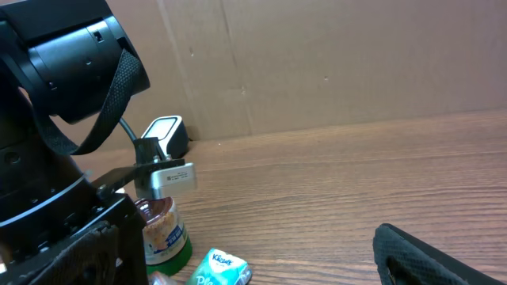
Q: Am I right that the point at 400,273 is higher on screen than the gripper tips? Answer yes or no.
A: No.
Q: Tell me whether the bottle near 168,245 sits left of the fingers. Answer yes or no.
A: yes
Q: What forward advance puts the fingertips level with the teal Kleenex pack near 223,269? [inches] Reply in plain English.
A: The approach-axis offset between the TCP and the teal Kleenex pack near 223,269 is 4.8 in.
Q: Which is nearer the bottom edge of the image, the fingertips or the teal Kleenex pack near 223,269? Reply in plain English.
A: The teal Kleenex pack near 223,269 is closer to the bottom edge than the fingertips.
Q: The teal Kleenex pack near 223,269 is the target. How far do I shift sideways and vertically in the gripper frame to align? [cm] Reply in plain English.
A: To center the teal Kleenex pack near 223,269 on the tool axis, the gripper moves 3.1 cm to the left and 17.1 cm down.
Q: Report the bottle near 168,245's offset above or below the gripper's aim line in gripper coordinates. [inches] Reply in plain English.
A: For the arm to point straight at the bottle near 168,245, its up/down shift in the gripper frame is 6.6 in down.
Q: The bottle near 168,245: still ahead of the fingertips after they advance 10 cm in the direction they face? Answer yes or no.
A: yes
